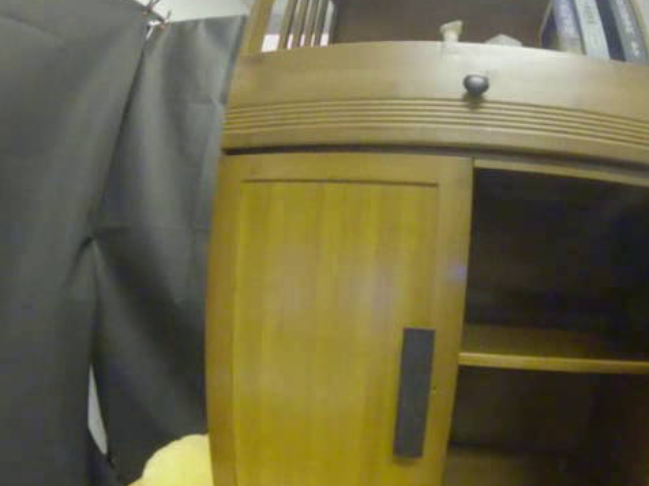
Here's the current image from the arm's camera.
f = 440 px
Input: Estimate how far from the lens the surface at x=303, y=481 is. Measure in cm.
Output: 22.8 cm.
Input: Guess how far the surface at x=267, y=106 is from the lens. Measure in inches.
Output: 9.4 in.
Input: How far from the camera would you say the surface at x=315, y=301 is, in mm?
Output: 228 mm.
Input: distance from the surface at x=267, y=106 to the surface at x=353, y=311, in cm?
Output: 13.9 cm.
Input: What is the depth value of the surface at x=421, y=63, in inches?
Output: 8.6 in.
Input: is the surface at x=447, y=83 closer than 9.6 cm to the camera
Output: No.
